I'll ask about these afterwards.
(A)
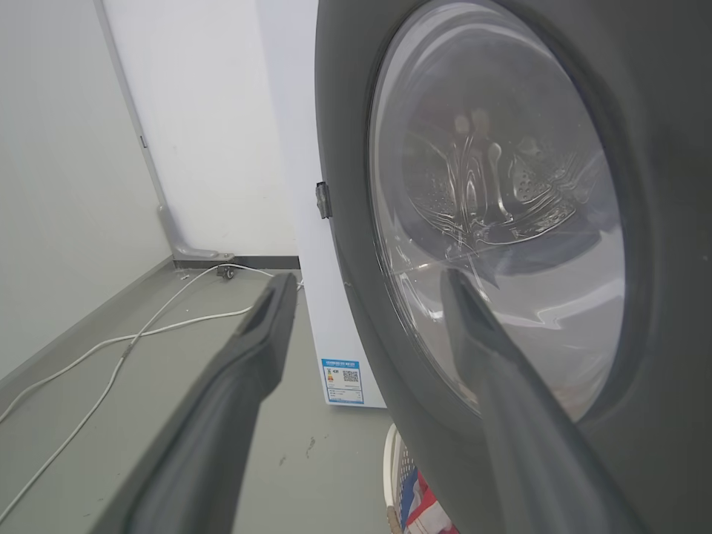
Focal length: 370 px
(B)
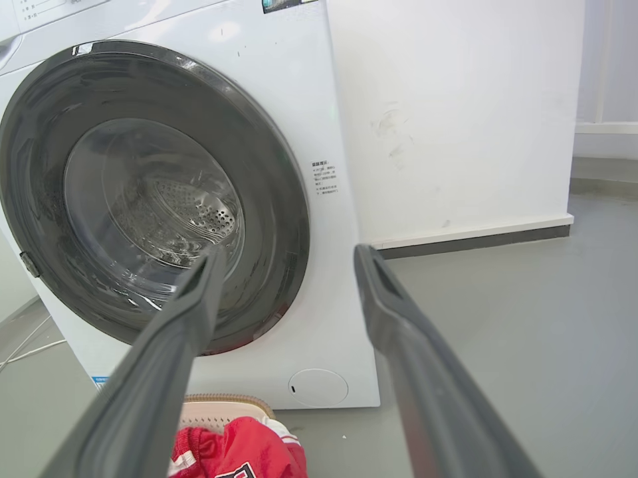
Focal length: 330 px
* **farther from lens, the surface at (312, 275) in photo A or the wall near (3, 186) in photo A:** The wall near (3, 186) in photo A
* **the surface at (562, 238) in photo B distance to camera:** 1105 mm
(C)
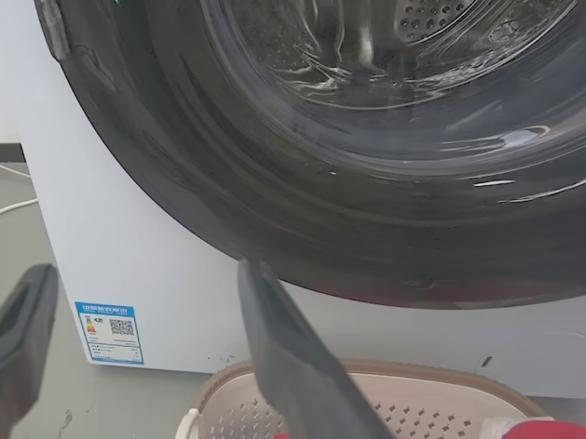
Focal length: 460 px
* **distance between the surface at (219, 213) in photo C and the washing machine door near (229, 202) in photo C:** 13 mm
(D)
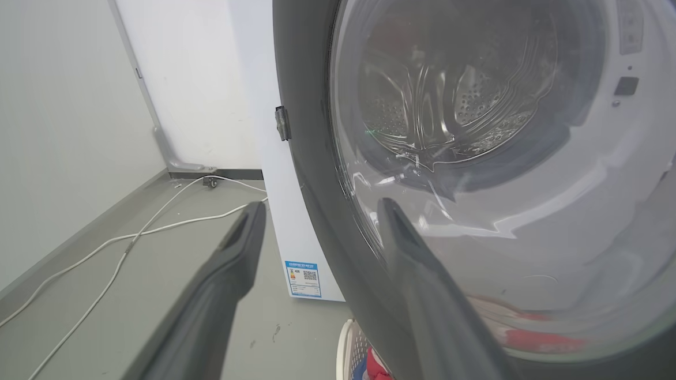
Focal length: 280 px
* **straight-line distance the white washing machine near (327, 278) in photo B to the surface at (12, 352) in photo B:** 1249 mm
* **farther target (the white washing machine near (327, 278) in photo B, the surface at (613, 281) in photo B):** The surface at (613, 281) in photo B
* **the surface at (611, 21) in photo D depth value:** 312 mm
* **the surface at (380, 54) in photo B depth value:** 914 mm
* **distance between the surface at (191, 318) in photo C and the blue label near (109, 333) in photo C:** 105 mm
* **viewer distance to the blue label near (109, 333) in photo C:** 492 mm
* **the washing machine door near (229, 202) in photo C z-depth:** 349 mm
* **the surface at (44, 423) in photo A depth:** 801 mm
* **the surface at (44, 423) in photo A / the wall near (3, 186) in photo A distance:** 511 mm
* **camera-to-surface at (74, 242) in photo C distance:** 410 mm
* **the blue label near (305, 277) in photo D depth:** 601 mm
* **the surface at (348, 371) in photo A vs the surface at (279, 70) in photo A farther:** The surface at (348, 371) in photo A
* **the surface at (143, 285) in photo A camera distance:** 1209 mm
